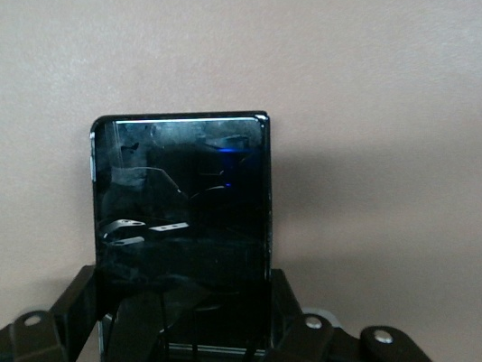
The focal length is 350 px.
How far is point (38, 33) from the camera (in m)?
0.148
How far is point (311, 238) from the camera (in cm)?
15.7
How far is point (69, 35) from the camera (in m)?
0.148
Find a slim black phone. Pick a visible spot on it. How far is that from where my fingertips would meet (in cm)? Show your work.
Where the fingertips would meet: at (183, 281), depth ≈ 16.4 cm
Slim black phone: at (180, 181), depth ≈ 13.0 cm
Ahead = object depth - fingertip depth = 13.0 - 16.4 = -3.4 cm
Right of the fingertips ≈ 0.1 cm
Down from the fingertips ≈ -5.1 cm
Straight-line distance = √(ahead² + right² + down²) = √((-3.4)² + 0.1² + (-5.1)²) = 6.1 cm
